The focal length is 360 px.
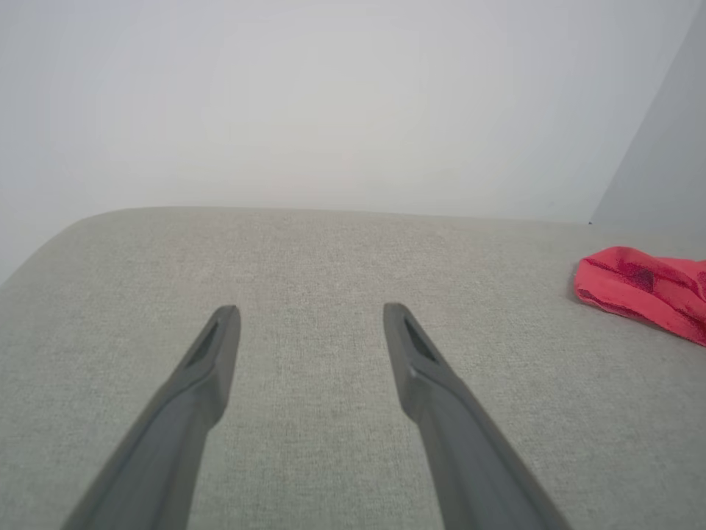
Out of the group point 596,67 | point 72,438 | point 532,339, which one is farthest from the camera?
point 596,67

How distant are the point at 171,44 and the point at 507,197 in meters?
0.613

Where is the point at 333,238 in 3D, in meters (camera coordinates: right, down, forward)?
(-0.022, -0.028, 0.390)

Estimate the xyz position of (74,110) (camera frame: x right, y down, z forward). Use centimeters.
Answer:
(-41.9, -23.3, 49.2)

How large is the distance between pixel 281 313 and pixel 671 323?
0.322 m

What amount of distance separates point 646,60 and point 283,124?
0.598 meters

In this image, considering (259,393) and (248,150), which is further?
(248,150)

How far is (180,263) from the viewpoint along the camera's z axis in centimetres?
33.6

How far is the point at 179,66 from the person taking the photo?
19.00 inches

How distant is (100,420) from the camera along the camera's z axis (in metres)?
0.207

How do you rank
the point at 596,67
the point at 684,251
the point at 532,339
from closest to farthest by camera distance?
the point at 532,339 < the point at 684,251 < the point at 596,67

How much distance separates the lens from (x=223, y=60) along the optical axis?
0.489 m

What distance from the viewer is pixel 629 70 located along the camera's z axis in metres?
0.606

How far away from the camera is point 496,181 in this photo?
679 millimetres

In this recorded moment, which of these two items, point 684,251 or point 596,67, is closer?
point 684,251

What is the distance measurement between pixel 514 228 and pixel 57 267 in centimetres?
50.0

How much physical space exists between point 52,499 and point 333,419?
15.7 centimetres

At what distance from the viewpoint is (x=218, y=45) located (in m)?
0.476

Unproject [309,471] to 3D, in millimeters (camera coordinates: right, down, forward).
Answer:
(-24, 114, 201)

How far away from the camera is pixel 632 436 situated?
0.240m

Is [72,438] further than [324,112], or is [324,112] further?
[324,112]

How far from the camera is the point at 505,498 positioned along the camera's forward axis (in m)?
0.058

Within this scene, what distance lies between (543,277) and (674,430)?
15.0 cm
